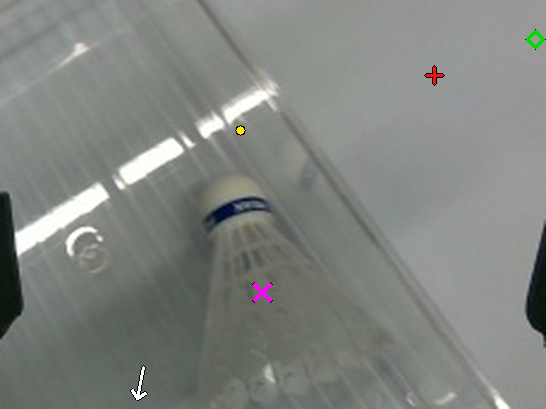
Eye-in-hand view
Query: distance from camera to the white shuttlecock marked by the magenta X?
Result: Roughly 8.1 in.
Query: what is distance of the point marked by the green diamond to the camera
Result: The depth is 9.4 in.
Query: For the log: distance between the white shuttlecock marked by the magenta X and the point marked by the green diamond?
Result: 6.4 in or so.
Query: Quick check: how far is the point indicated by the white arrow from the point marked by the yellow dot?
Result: About 4.6 in.
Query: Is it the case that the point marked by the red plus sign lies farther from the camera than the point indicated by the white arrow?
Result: Yep.
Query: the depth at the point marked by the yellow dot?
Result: The camera is 8.7 in from the point marked by the yellow dot.
